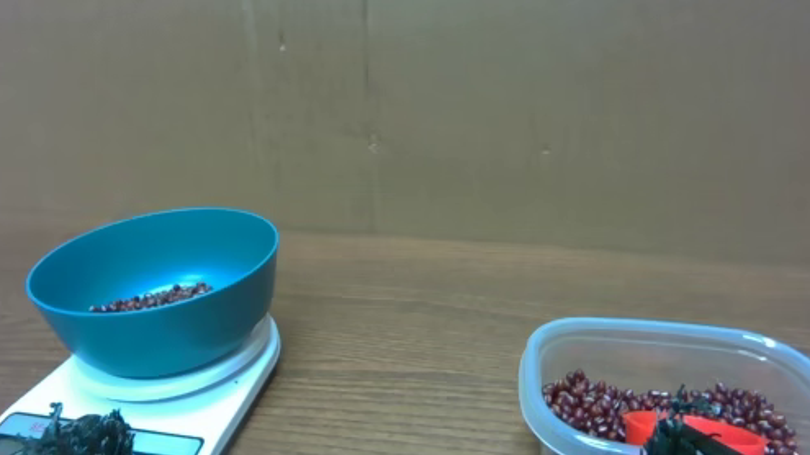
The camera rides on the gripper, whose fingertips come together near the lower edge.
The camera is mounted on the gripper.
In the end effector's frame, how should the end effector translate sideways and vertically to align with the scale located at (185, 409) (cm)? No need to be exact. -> left by 13, down by 17
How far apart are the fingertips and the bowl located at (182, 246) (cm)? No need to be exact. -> 40
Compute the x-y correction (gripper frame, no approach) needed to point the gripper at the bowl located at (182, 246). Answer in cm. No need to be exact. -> left by 18, down by 11
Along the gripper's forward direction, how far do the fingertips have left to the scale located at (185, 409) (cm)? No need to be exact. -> 20
